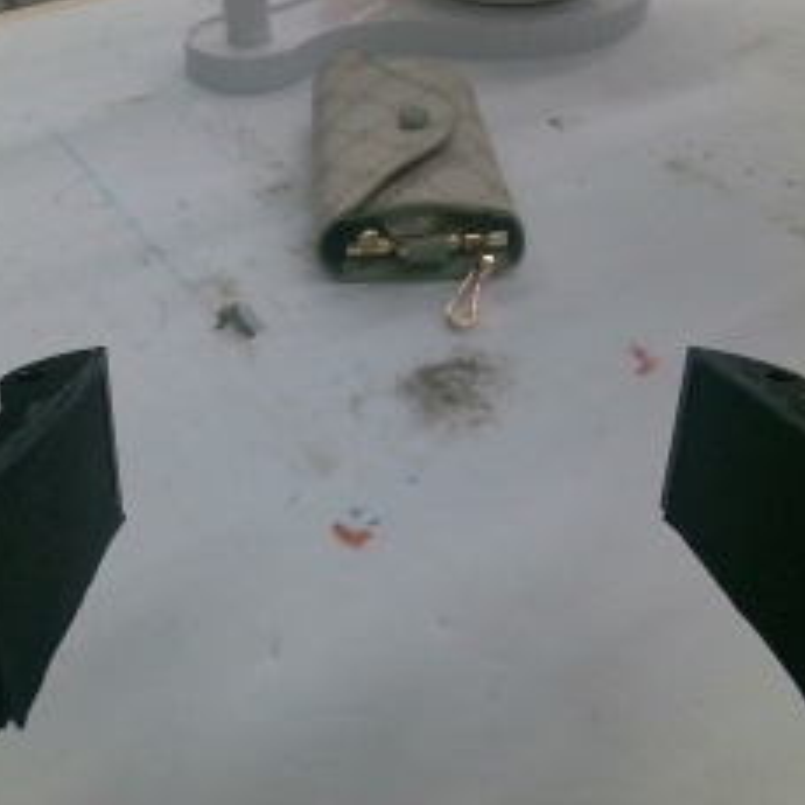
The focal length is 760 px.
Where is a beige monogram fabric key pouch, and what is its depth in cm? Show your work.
Pixel: (414, 211)
Endpoints: (315, 189), (504, 184)
Span in pixels = sqrt((504 - 315)**2 + (189 - 184)**2) = 189 px
Real span ~ 5.8 cm
Depth = focal length * real span / span in pixels = 760 * 5.8 / 189 = 23.3 cm
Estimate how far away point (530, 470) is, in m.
0.184
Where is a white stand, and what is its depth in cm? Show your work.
Pixel: (372, 8)
Endpoints: (194, 29), (631, 29)
Span in pixels = 631 - 194 = 437 px
Real span ~ 20.8 cm
Depth = focal length * real span / span in pixels = 760 * 20.8 / 437 = 36.2 cm
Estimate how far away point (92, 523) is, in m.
0.094
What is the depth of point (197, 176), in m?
0.283
